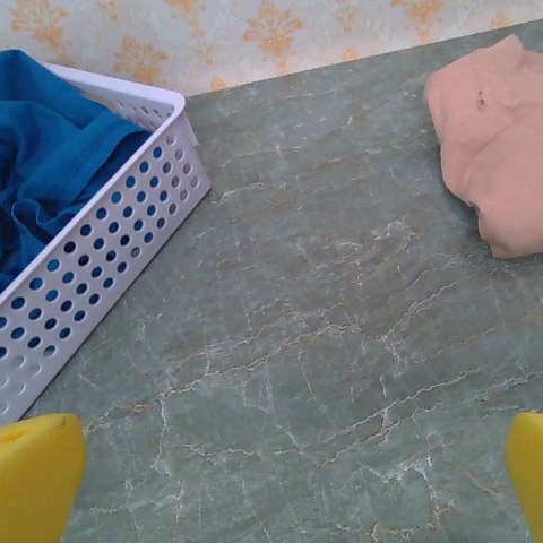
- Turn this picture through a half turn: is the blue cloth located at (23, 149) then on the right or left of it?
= right
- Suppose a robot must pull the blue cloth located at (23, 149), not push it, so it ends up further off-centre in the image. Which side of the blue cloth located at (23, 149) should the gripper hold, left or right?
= left
